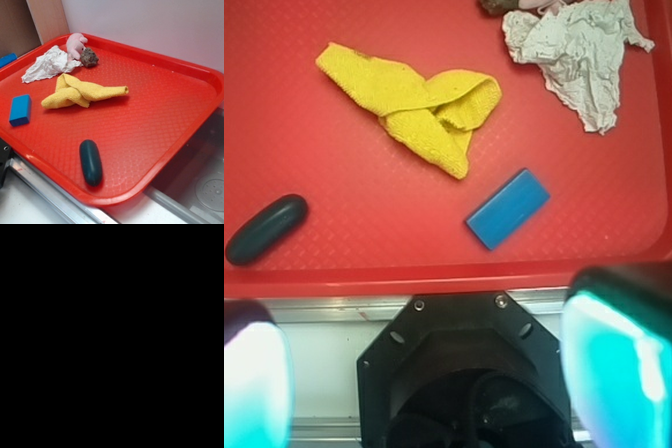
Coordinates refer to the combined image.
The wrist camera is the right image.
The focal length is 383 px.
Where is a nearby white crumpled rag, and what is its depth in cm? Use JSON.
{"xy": [578, 50], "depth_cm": 28.4}
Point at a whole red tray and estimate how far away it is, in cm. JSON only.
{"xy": [288, 45], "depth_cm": 30.1}
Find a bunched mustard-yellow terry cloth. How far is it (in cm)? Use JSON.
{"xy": [412, 104], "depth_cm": 28.2}
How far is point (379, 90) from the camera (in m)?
0.287
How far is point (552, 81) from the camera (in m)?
0.298
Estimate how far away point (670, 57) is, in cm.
29.4
